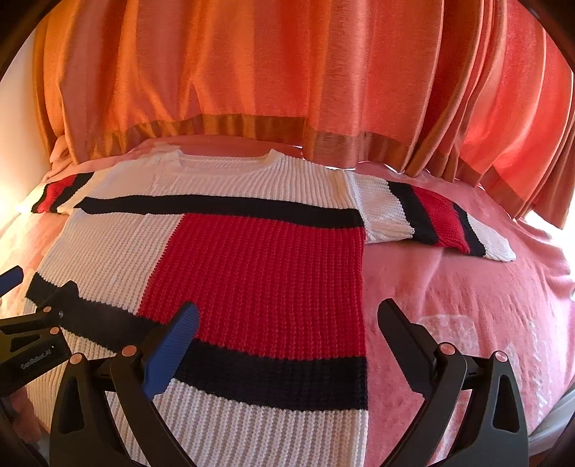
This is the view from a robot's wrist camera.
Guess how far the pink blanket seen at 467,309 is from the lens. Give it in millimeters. around 212 mm
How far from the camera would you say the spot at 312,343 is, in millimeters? around 175 mm
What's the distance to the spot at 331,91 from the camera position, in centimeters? around 30.0 cm
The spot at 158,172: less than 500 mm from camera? yes
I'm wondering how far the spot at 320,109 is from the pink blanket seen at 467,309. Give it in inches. around 15.0 in
